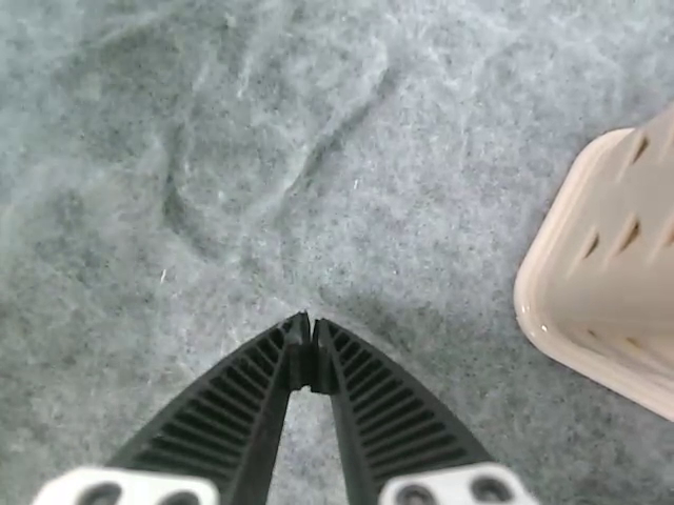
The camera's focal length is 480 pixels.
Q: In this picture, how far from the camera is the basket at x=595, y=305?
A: 103 mm
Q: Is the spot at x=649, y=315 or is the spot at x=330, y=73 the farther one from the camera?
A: the spot at x=330, y=73
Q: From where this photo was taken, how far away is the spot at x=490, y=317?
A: 139 mm
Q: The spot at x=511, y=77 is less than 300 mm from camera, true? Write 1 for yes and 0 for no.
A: 1
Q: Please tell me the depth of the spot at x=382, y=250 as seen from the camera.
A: 142 mm
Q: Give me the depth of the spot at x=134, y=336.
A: 141 mm
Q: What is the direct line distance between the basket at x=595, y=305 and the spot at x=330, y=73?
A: 98 mm
